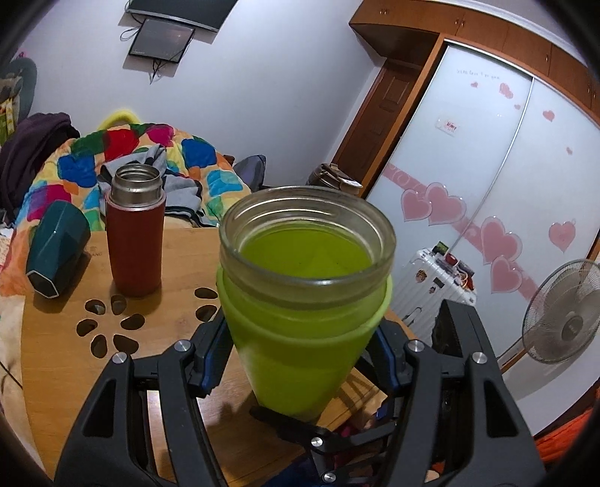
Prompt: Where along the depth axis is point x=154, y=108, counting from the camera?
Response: 48.9 in

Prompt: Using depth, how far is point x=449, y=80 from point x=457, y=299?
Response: 56.6 in

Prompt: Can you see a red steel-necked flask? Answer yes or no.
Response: yes

